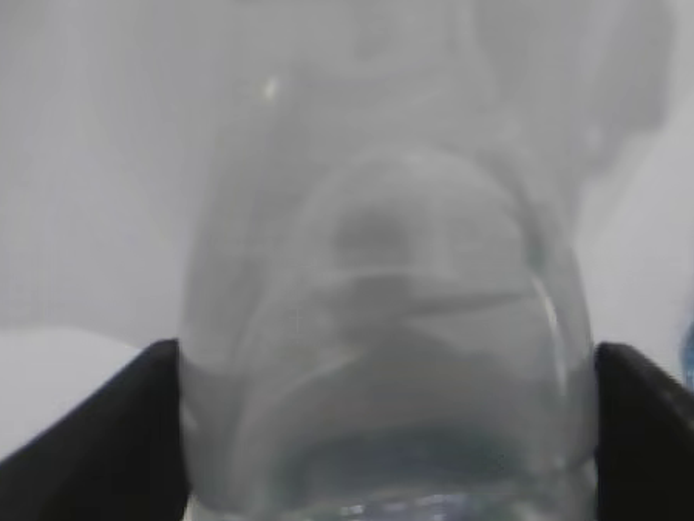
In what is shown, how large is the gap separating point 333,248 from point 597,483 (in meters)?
0.05

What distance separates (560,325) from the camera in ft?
0.46

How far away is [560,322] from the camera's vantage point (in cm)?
14.2

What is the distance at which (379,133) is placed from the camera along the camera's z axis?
121mm

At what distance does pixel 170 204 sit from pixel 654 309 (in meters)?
0.09

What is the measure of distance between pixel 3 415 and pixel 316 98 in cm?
7.8

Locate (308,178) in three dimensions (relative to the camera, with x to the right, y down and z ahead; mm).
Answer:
(-6, -13, 122)

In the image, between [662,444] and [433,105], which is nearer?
[662,444]

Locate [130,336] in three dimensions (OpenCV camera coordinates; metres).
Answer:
(-0.038, 0.013, 0.136)

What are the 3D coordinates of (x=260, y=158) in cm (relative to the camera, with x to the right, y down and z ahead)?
(-1.4, -1.6, 12.1)

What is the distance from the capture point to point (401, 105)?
0.12m

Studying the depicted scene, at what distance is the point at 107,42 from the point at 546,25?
0.234 ft

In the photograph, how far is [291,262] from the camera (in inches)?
4.89

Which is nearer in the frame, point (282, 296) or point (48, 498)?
point (48, 498)

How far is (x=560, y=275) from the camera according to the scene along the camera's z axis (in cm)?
14.2

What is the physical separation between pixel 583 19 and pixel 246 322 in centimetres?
7.6

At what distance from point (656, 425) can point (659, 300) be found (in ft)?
0.20

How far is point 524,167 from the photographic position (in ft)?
0.44

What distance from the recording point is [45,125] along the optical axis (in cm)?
12.0

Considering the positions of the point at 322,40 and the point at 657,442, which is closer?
the point at 657,442

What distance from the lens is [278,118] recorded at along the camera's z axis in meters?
0.12
